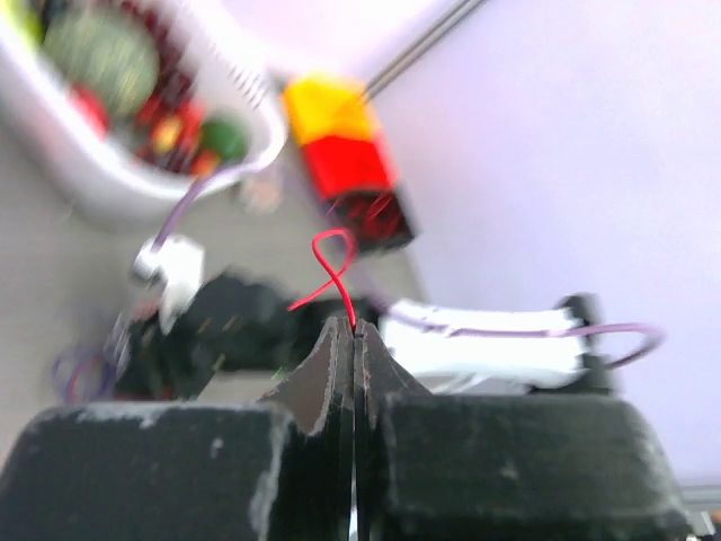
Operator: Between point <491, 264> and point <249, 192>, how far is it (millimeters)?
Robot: The distance is about 530 mm.
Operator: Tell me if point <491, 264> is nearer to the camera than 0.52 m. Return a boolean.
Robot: false
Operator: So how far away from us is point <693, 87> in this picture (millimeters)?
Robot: 703 mm or so.
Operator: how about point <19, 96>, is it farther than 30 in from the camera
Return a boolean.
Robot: false
